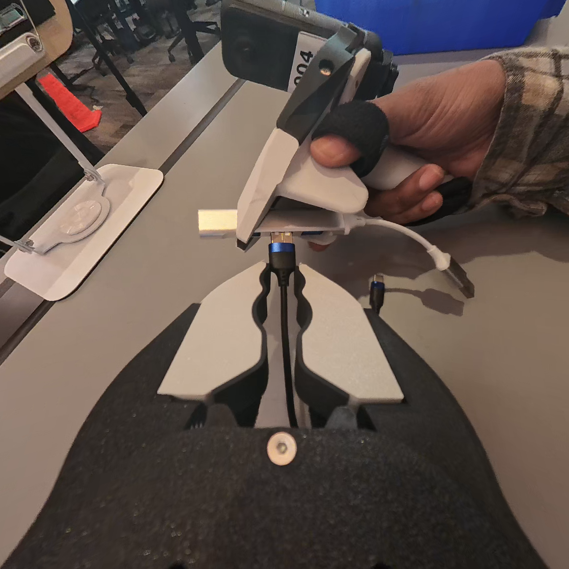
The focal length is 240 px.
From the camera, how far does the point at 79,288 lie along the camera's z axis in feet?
0.953

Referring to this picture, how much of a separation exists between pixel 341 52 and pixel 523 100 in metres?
0.096

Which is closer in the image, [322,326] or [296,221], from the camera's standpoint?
[322,326]

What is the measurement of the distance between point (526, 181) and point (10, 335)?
507mm

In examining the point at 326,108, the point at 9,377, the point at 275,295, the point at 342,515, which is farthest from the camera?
the point at 9,377

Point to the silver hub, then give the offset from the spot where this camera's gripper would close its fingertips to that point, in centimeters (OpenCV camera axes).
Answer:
[217,220], offset (-3.6, -2.5, -1.4)

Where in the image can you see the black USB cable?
(284, 332)

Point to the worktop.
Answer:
(138, 308)

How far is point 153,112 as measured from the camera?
469 mm

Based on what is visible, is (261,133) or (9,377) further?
(261,133)

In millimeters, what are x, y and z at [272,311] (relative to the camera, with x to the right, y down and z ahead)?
(-11, 24, 216)

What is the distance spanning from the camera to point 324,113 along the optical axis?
123 mm

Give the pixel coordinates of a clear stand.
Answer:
[83, 228]

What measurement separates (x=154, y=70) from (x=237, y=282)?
388.9 cm

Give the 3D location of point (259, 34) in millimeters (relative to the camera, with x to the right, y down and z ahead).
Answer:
(-17, -167, 159)

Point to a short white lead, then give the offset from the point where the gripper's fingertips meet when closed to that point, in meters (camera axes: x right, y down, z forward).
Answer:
[407, 230], offset (0.081, -0.026, 0.013)

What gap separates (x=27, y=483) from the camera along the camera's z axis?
0.197 meters

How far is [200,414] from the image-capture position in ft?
0.201

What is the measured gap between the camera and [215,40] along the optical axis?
8.847 ft

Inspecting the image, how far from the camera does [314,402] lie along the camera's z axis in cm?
7.3

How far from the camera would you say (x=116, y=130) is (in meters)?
2.265
